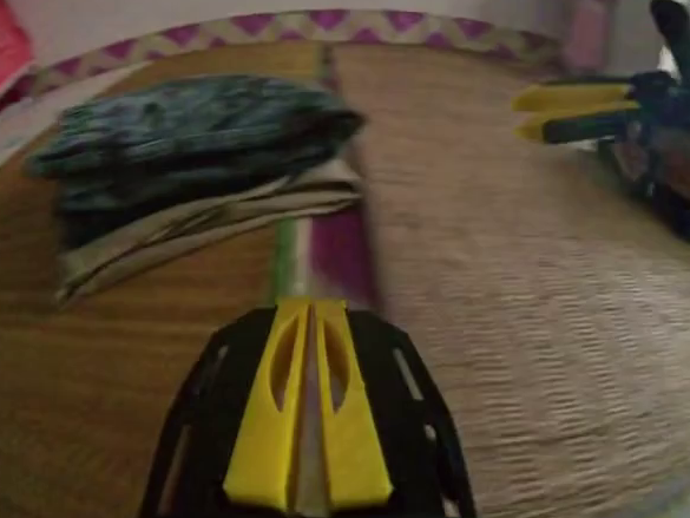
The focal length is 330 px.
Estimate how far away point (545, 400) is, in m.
0.26
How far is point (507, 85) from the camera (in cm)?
92.1
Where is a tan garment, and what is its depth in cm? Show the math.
Position in the image: (326, 189)
Edge pixels: (195, 200), (210, 244)
Span in the image = sqrt((210 - 195)^2 + (244 - 200)^2) = 46 px
Physical span: about 5.5 cm
Depth = focal length * physical span / span in the image = 330 * 5.5 / 46 = 39.5 cm
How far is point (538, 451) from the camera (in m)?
0.23
